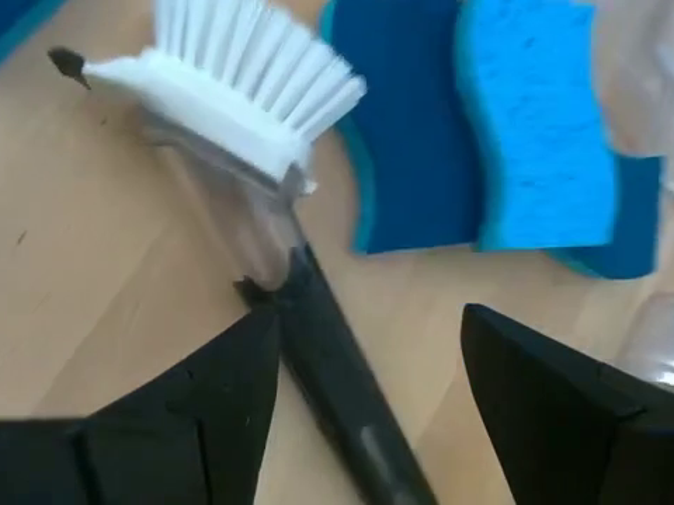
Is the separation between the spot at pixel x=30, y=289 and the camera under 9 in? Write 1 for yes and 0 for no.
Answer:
1
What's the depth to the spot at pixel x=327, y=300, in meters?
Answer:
0.17
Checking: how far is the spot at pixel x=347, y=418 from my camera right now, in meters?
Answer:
0.17
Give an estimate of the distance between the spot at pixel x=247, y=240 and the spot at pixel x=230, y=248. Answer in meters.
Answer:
0.01
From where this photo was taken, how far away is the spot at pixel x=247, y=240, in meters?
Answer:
0.16
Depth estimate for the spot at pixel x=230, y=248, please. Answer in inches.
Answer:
6
